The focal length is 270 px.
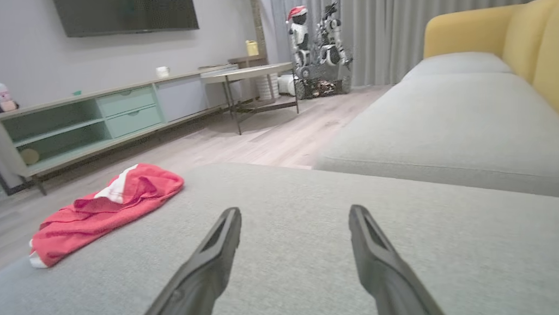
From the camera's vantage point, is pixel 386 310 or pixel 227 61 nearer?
pixel 386 310

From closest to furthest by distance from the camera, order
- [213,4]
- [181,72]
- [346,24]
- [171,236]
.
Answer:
[171,236] → [181,72] → [213,4] → [346,24]

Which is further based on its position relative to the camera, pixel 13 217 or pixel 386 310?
pixel 13 217

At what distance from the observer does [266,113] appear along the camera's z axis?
2.927 meters

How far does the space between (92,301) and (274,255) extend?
19.2 cm

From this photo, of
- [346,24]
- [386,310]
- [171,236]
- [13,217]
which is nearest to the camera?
[386,310]

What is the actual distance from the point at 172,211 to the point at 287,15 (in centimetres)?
383.2

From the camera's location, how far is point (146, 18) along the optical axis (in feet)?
7.886

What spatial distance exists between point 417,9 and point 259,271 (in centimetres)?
375.4

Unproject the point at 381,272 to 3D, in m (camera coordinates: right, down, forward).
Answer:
(0.030, 0.034, 0.074)

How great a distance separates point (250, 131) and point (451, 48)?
1.896 meters

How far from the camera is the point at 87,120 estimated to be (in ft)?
6.373

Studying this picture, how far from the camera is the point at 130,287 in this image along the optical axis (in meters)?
0.266

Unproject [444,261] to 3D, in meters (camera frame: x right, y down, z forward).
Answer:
(0.145, 0.090, 0.218)

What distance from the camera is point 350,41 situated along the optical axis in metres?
3.631

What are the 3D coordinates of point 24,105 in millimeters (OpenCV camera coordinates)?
(-1617, -329, 1767)

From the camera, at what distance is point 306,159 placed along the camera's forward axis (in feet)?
5.070

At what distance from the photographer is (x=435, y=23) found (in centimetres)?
244.5

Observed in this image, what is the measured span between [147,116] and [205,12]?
56.65 inches

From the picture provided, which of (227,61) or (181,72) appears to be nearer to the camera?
(181,72)

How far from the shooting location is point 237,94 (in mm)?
3090

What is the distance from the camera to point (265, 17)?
146.21 inches

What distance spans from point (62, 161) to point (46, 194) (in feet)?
0.758
